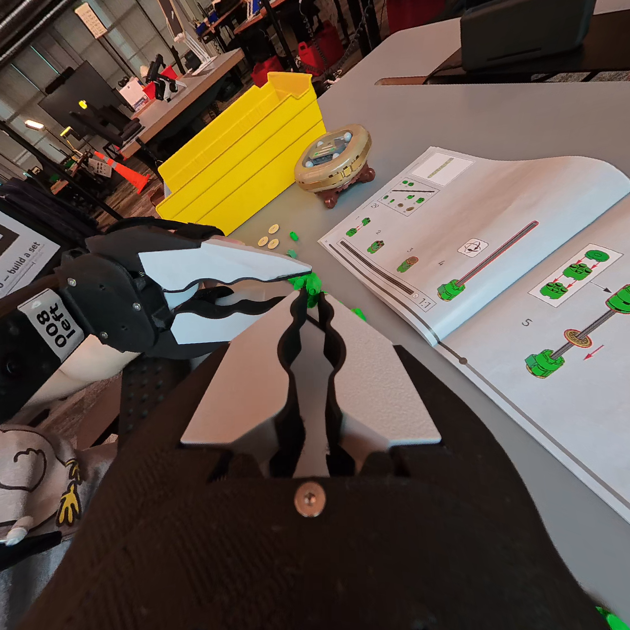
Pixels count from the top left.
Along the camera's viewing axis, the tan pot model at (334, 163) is 29.9 cm out.
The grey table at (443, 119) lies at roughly 33.6 cm from the camera.
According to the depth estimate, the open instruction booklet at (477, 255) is 19.9 cm from the camera.
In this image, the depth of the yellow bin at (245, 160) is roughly 38.3 cm.
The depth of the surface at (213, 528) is 4.6 cm.
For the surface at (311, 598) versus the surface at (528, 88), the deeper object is the surface at (528, 88).
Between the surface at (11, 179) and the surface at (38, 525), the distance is 356.4 cm.
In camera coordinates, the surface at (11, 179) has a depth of 237.0 cm.
